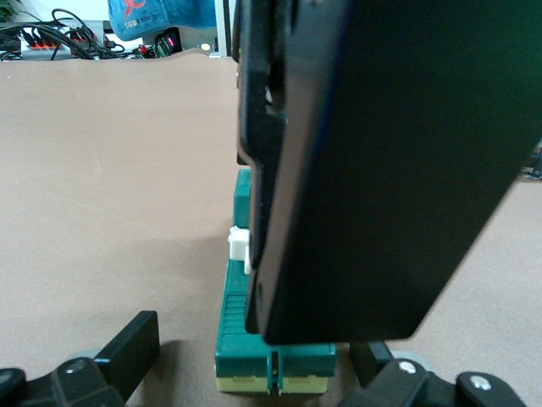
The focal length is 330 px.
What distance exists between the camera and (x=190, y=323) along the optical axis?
0.513 feet

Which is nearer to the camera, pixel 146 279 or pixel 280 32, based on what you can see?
pixel 280 32

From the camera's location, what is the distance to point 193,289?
17.3 centimetres

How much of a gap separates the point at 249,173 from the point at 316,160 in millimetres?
118

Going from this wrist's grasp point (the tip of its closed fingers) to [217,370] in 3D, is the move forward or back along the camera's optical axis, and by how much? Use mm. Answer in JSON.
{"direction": "back", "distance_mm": 49}

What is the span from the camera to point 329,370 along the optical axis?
0.375 feet

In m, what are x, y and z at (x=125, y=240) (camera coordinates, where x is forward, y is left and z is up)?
(0.206, 0.093, -0.021)

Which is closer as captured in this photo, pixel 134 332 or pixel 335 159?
pixel 335 159

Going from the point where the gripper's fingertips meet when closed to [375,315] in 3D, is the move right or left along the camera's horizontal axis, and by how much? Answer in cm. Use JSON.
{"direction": "right", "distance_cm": 3.6}

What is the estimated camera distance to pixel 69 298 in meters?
0.168

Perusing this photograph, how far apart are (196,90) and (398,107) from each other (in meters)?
0.448

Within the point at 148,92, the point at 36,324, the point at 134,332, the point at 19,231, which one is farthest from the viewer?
the point at 148,92

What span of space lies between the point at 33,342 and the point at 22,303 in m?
0.029

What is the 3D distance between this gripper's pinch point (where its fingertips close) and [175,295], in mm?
44

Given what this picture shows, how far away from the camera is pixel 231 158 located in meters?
0.295

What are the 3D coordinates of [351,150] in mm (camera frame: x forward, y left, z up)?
(62, -15, 11)

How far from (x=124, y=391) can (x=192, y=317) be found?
0.045m

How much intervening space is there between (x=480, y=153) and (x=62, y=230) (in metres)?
0.235

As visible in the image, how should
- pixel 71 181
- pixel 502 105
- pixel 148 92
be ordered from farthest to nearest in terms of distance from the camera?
pixel 148 92 > pixel 71 181 > pixel 502 105

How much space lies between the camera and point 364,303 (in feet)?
0.262

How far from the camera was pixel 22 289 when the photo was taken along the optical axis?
173 millimetres

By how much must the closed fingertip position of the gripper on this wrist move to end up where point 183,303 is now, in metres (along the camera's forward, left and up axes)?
(0.002, 0.036, 0.014)

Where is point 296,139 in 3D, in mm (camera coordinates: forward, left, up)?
(66, -5, 14)

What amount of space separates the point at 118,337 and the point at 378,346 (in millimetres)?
99

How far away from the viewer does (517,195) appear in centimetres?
24.7

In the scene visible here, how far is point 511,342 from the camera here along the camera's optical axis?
147mm

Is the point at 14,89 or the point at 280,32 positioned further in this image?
the point at 14,89
